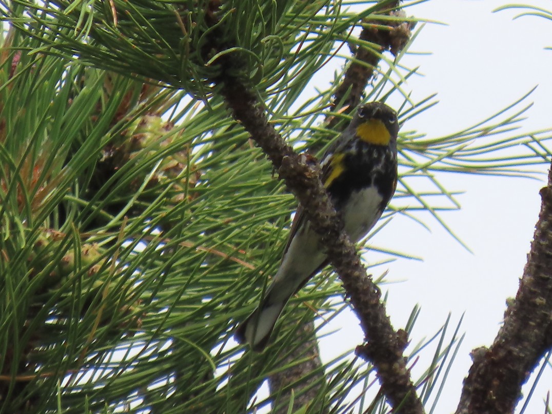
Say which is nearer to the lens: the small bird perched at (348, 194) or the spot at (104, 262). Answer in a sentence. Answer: The nearer one is the spot at (104, 262).
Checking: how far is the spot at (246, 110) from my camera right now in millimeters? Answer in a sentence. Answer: That's 356 millimetres.
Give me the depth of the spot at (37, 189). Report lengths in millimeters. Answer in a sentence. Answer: I'd say 382 millimetres.
